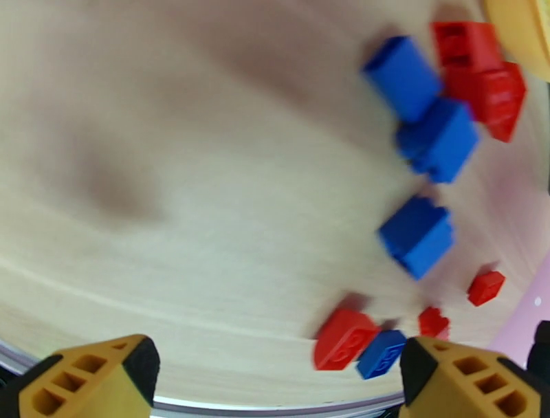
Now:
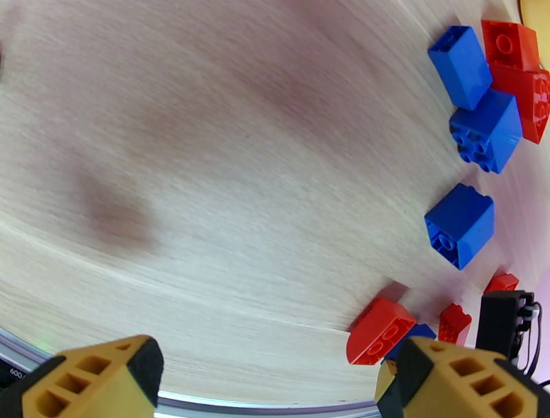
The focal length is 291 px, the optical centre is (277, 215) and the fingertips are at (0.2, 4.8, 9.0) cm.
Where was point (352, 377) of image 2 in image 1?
[331, 380]
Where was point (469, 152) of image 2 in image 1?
[416, 165]
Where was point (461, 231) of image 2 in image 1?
[411, 244]
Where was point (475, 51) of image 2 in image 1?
[415, 61]
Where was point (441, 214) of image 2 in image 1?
[392, 227]
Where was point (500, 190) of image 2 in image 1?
[467, 193]
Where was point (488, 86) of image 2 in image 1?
[437, 94]
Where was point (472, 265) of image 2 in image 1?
[444, 270]
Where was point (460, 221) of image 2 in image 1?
[411, 234]
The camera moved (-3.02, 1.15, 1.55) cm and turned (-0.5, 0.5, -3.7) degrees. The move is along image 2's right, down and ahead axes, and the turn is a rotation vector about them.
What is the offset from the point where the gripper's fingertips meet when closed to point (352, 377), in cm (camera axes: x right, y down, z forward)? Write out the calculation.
In image 1: (331, 380)
Lens distortion: too large to triangulate
Depth by eye ≈ 23.6 cm
Right of the camera ≈ 7.2 cm
Down from the camera ≈ 15.4 cm
Offset = (right, down, depth) - fingertips = (7.2, 15.4, 23.6) - (0.2, 4.8, 9.0) = (7.0, 10.6, 14.6) cm
Is that point where the fingertips would close? no
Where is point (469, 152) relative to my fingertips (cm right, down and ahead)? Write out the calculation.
In image 1: (416, 165)
Lens distortion: too large to triangulate
Depth by eye ≈ 13.7 cm
Right of the camera ≈ 11.2 cm
Down from the camera ≈ -3.6 cm
Offset = (right, down, depth) - fingertips = (11.2, -3.6, 13.7) - (0.2, 4.8, 9.0) = (11.0, -8.4, 4.7) cm
Is that point where the fingertips would close? no
